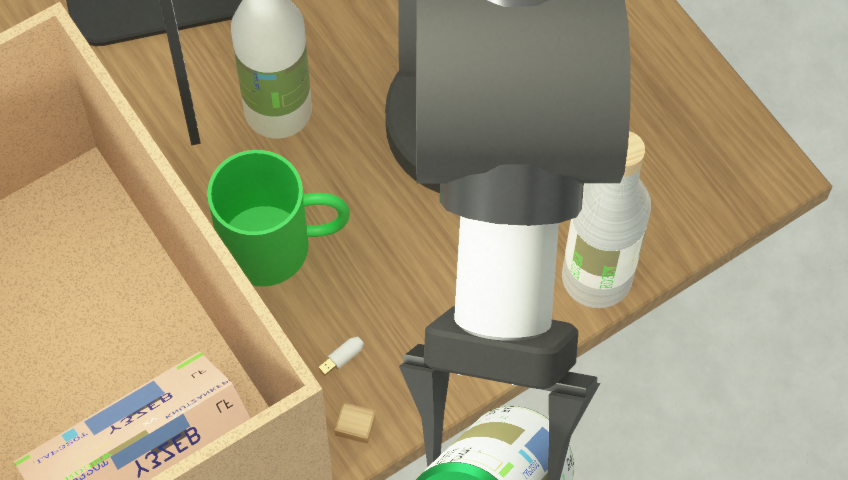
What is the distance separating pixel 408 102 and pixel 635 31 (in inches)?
8.91

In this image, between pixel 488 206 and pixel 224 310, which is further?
pixel 224 310

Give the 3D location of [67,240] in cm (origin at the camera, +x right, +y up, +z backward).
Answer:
(-30.3, 0.0, -165.8)

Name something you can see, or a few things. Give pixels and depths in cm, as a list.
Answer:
- plug [342, 355]: 160.6 cm
- bottle [608, 236]: 151.2 cm

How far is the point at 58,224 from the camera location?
166.4 centimetres

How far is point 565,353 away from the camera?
1.154m

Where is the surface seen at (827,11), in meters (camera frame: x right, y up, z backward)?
(0.551, 0.312, -2.665)

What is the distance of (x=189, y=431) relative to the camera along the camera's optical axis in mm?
1504

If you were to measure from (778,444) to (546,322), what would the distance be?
1315 mm

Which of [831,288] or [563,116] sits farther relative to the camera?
[831,288]

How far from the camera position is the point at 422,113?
107.7 centimetres

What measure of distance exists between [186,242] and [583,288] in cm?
33.2

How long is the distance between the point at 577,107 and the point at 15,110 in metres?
0.648

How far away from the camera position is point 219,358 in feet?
5.294

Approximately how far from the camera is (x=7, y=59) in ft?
4.952

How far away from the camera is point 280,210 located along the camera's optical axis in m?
1.670

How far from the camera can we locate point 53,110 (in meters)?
1.608

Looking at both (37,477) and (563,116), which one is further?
(37,477)
